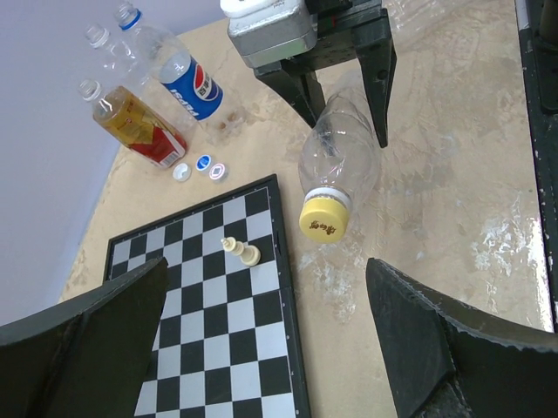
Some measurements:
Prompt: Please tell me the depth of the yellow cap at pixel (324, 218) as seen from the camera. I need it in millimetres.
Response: 203 millimetres

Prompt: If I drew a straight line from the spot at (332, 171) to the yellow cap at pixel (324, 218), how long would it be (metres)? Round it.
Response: 0.04 metres

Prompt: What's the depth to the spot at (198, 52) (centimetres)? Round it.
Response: 72 centimetres

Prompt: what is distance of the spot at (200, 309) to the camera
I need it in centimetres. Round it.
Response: 43 centimetres

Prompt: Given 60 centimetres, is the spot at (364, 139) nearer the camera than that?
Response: yes

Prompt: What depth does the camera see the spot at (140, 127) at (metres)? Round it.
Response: 0.53 metres

